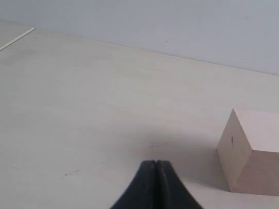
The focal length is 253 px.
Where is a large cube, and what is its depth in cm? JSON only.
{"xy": [264, 151], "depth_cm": 29.0}
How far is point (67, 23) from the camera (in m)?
0.658
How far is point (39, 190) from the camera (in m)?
0.295
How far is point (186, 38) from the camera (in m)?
0.643
